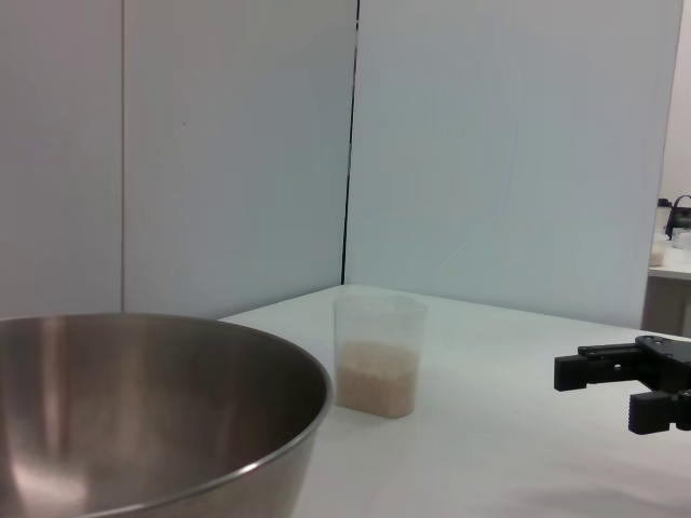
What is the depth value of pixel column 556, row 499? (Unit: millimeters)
Around 373 millimeters.
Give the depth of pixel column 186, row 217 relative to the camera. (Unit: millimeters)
Around 669 millimeters.
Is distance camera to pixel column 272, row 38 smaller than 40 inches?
Yep.
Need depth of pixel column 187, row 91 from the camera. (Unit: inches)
Around 25.5 inches.
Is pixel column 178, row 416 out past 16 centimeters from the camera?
Yep.
